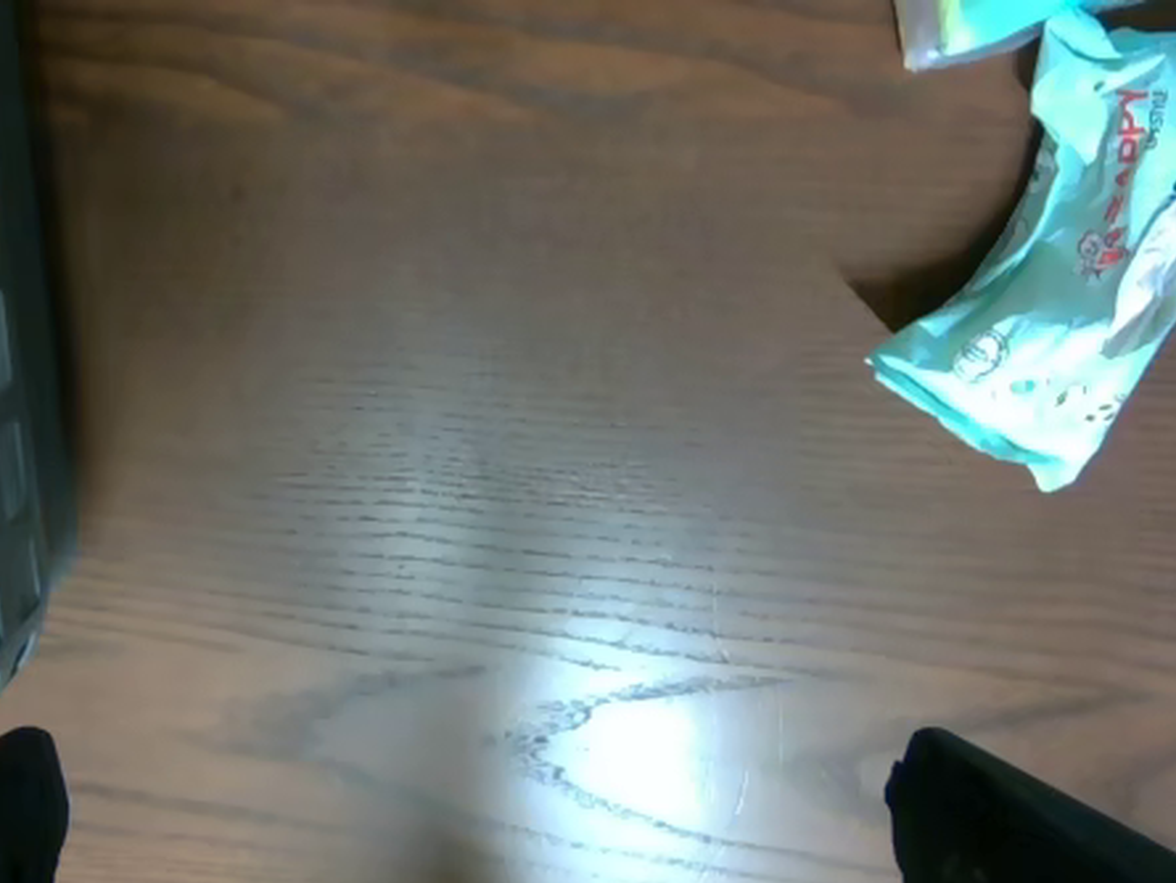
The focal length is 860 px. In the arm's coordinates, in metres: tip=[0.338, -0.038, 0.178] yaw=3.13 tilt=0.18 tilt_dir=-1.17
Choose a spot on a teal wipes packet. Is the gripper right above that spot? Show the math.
Teal wipes packet: pixel (1169, 109)
Spot straight below the gripper: (510, 412)
Gap right in the image ≈ 0.152 m
Gap up in the image ≈ 0.086 m
Image right, in the arm's axes = (cos(yaw), sin(yaw)) = (cos(3.13), sin(3.13)) = (-1.000, 0.012)
Image up, in the arm's axes = (-sin(yaw), cos(yaw)) = (-0.012, -1.000)
Move = gap right · image right + gap up · image up = 0.152 · (-1.000, 0.012) + 0.086 · (-0.012, -1.000) = (-0.153, -0.084) m
Target = tip + move = (0.338, -0.038) + (-0.153, -0.084) = (0.185, -0.122) m
Length of the move = √((-0.153)² + (-0.084)²) = 0.175 m
Lined up (within 0.02 m)? 0.175 ≥ 0.02, so no
